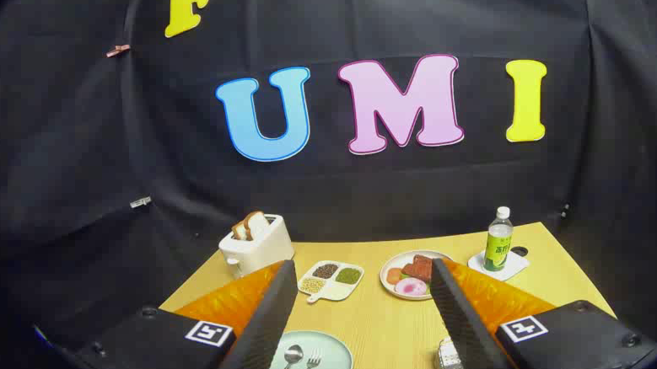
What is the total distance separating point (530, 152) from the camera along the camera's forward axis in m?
0.723

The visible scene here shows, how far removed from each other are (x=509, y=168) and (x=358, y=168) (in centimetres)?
50.0

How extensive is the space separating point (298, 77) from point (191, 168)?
0.552 m

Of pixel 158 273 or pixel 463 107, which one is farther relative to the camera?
pixel 158 273

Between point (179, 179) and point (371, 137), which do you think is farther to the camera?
point (179, 179)

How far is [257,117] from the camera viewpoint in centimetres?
81.4

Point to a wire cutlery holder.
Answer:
(448, 362)

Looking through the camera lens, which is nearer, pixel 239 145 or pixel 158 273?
pixel 239 145

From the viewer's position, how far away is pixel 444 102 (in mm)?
703

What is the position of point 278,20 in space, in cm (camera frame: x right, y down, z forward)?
(-16.5, -53.9, 66.5)

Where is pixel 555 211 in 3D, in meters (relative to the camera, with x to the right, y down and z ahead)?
(0.862, 0.153, 0.801)

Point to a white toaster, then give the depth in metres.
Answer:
(255,244), 0.701 metres

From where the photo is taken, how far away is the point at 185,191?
41.01 inches

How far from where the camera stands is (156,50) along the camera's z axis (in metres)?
0.753

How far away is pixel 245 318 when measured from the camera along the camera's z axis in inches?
3.60

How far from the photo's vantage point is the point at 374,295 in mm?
644

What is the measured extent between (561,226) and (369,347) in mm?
984

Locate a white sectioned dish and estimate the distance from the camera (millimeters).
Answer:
(330, 281), 711 millimeters

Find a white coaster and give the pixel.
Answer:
(514, 265)

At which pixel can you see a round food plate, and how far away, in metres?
(407,275), 0.667 metres

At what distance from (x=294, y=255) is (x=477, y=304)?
0.867 metres

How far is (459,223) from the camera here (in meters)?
0.869

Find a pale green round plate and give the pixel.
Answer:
[335,366]
